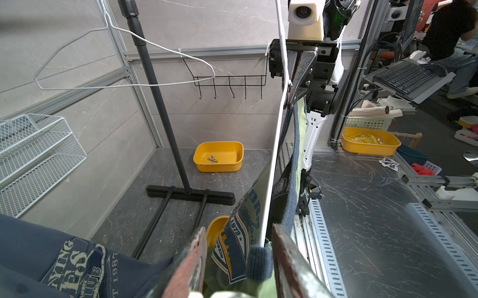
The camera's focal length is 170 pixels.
Query: distance from camera to the small yellow bin seen at (226, 151)? Round it. Don't use digits.
Result: ninety-three centimetres
Query: How long is the small yellow bin seen at (226, 151) physically? Round it. Don't use digits.
Result: twenty-six centimetres
